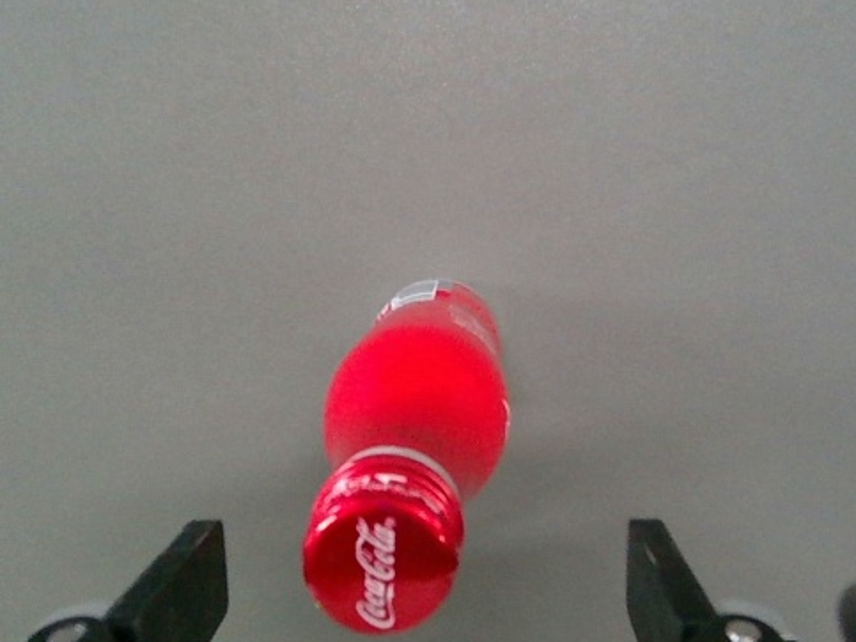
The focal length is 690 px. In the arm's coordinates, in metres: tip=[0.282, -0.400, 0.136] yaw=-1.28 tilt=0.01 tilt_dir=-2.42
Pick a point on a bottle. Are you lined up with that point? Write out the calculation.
Bottle: pixel (415, 410)
Where the gripper would land: (418, 531)
Offset right in the picture ≈ 0.000 m
Offset up in the picture ≈ 0.028 m
Picture right, in the arm's axes = (cos(yaw), sin(yaw)) = (cos(-1.28), sin(-1.28)) = (0.287, -0.958)
Picture up, in the arm's axes = (-sin(yaw), cos(yaw)) = (0.958, 0.287)
Move = offset right × picture right + offset up × picture up = 0.000 × (0.287, -0.958) + 0.028 × (0.958, 0.287) = (0.027, 0.008) m
Goal = tip + move = (0.282, -0.400) + (0.027, 0.008) = (0.309, -0.392) m
Distance to move = √(0.027² + 0.008²) = 0.028 m
Lined up (within 0.02 m)? 0.028 ≥ 0.02, so no
